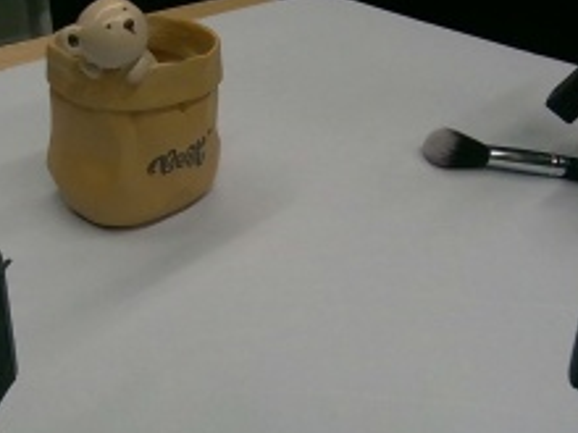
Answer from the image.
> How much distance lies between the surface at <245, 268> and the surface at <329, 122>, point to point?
Best guess: 167 mm.
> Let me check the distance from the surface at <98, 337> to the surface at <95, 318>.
I'd say 11 mm.
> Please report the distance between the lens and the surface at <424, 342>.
It's about 231 mm away.
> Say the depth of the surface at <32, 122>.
344 mm or so.
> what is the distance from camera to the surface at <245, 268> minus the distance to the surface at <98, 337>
Approximately 45 mm.
